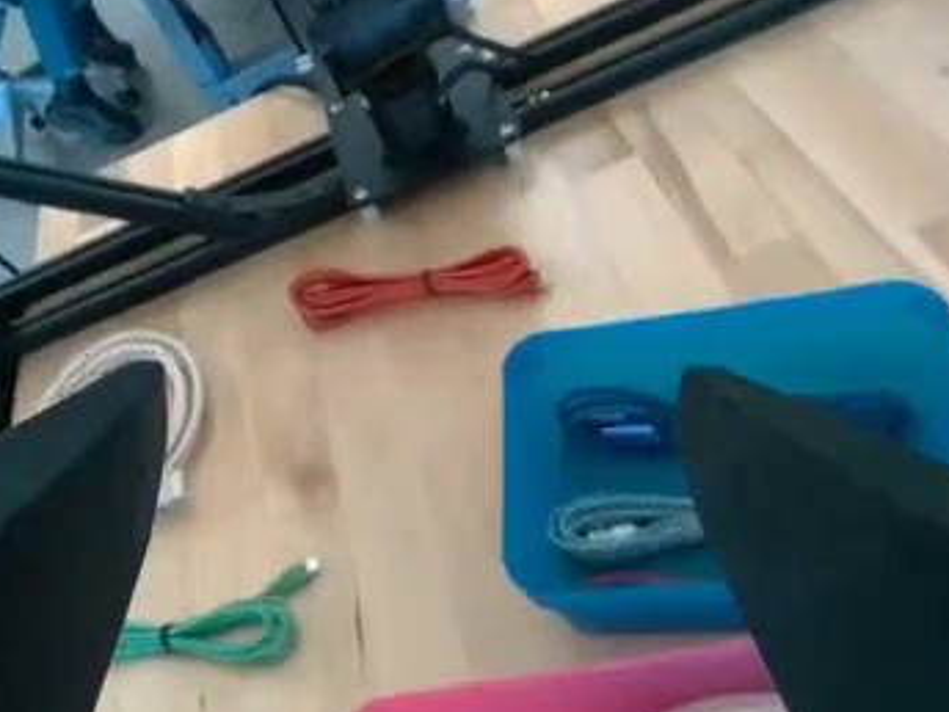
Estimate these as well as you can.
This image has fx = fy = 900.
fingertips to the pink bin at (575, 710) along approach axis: 16.1 centimetres
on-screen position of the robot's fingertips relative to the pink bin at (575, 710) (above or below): above
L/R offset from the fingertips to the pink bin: right: 7.7 centimetres
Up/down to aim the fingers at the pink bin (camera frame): down
